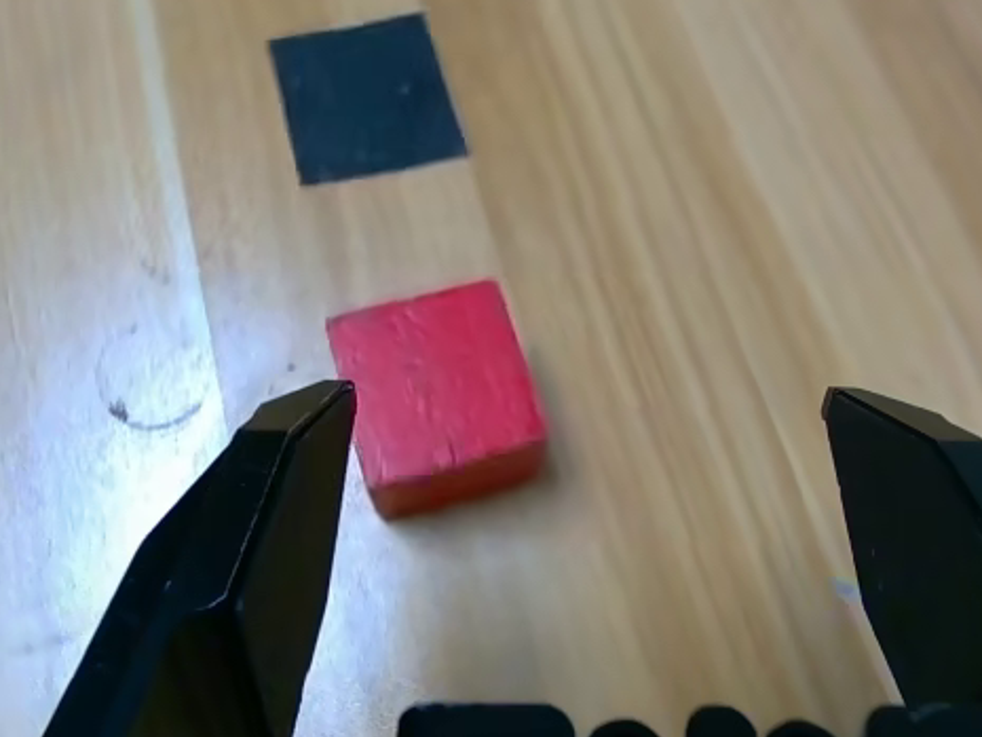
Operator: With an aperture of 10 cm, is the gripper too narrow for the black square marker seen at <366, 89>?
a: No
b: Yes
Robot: a: No
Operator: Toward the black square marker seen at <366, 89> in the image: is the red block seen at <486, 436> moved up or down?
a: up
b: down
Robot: a: up
